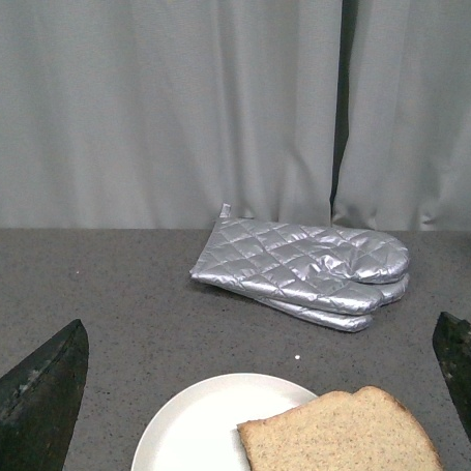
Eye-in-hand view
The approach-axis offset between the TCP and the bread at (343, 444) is 4.9 inches.
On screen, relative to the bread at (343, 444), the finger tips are higher.
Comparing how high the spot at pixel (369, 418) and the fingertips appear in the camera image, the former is lower.
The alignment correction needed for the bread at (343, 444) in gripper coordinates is 3.5 inches to the right and 8.8 inches down.
